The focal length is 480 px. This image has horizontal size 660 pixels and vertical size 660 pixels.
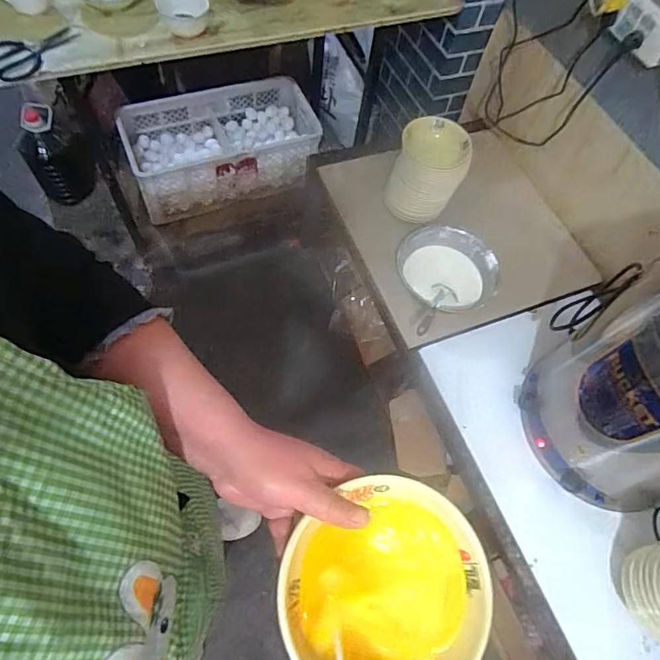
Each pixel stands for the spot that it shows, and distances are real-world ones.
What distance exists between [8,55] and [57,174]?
625 mm

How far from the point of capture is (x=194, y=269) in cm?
174.0

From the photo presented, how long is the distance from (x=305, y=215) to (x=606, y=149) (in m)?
0.951

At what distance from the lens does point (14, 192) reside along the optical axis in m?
1.587

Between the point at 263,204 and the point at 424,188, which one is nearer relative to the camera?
the point at 424,188

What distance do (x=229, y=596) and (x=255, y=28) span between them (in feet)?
4.551

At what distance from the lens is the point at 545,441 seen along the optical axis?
101.1cm

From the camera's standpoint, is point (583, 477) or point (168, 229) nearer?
point (583, 477)

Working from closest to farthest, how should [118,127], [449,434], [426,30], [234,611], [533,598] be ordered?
[533,598]
[449,434]
[234,611]
[426,30]
[118,127]

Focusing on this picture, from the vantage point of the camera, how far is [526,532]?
0.983 meters

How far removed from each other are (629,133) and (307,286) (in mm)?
1003

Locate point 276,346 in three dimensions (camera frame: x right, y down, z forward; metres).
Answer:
(-0.185, 0.056, 1.676)

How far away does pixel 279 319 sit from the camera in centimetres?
169.5

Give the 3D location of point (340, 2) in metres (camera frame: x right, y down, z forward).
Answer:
(0.026, -0.819, 1.204)

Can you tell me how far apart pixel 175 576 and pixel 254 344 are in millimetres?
1356

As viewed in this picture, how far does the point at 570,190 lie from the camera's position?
4.293ft

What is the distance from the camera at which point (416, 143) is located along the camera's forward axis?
1.161 metres

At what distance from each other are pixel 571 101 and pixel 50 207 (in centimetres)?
161.0

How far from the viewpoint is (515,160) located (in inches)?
55.91

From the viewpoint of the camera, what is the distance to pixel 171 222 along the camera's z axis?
1732mm

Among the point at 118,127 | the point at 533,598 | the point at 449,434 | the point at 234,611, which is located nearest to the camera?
the point at 533,598

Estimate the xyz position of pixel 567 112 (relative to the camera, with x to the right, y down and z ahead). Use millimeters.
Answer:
(595, -545, 1209)

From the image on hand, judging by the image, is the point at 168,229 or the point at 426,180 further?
the point at 168,229
